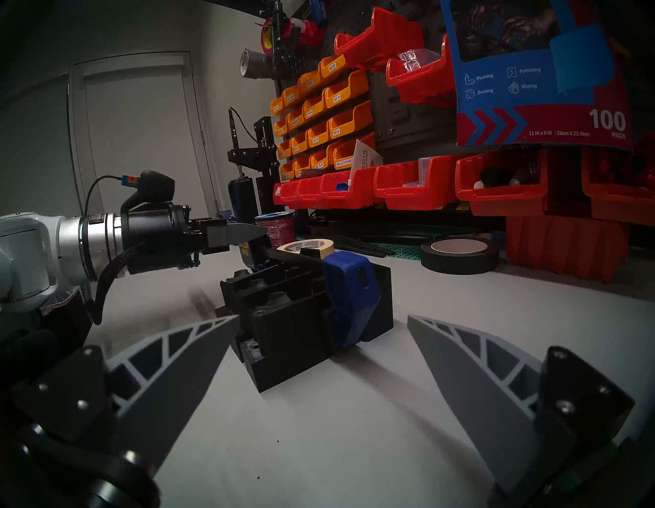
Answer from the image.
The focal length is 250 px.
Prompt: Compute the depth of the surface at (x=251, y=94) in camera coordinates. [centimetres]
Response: Its depth is about 132.0 cm.

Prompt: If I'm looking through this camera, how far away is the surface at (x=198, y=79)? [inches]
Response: That's 78.2 in.

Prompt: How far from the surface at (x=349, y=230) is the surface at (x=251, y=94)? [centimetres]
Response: Roughly 116.4 cm.

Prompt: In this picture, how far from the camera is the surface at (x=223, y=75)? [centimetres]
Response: The camera is 157.3 cm from the surface at (x=223, y=75).

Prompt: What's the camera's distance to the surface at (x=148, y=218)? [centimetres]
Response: Looks like 25.6 cm.

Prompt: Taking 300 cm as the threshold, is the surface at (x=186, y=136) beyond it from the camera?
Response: no

